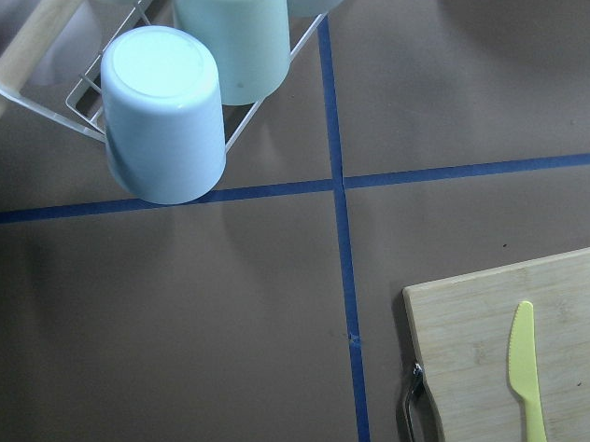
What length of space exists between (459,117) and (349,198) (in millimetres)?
117

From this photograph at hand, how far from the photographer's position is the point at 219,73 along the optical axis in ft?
0.832

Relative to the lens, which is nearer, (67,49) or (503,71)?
(67,49)

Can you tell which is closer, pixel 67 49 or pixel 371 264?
pixel 67 49

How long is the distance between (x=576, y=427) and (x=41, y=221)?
0.477 m

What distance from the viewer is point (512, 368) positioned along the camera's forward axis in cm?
35.4

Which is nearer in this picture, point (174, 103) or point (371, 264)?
point (174, 103)

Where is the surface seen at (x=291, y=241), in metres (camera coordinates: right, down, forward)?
(-0.003, 0.017, 0.366)

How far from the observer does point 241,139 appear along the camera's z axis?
368 millimetres

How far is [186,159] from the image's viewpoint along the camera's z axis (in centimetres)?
24.0

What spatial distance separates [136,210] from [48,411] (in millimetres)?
183

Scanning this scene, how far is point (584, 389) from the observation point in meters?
0.357

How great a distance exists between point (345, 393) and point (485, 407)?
0.114m

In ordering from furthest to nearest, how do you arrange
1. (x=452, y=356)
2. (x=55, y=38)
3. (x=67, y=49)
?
1. (x=452, y=356)
2. (x=67, y=49)
3. (x=55, y=38)

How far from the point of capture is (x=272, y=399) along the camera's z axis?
36.2cm

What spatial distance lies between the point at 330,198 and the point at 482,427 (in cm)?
22.6

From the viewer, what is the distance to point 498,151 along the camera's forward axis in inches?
14.56

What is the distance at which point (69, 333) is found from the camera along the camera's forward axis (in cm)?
36.0

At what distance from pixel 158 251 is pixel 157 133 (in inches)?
6.47

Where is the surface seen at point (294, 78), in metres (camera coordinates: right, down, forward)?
(0.000, -0.121, 0.370)

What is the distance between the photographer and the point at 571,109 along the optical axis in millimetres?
371

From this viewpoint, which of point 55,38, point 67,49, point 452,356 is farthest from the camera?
point 452,356

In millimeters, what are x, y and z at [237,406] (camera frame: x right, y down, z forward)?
(-48, 155, 361)
